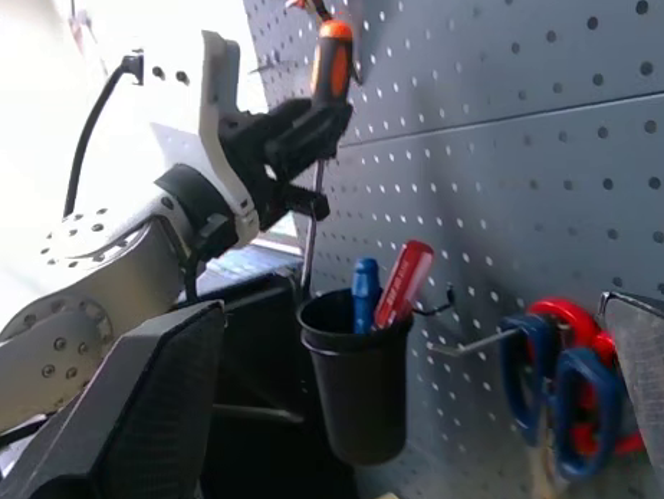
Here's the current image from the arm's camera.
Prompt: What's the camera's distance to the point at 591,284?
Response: I'd estimate 28.3 cm.

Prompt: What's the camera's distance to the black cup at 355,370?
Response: I'd estimate 39.2 cm.

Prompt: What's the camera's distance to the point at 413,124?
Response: I'd estimate 39.1 cm.

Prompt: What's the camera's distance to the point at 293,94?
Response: I'd estimate 56.6 cm.

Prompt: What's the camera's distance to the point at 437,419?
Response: I'd estimate 48.0 cm.

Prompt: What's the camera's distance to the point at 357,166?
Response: I'd estimate 48.6 cm.

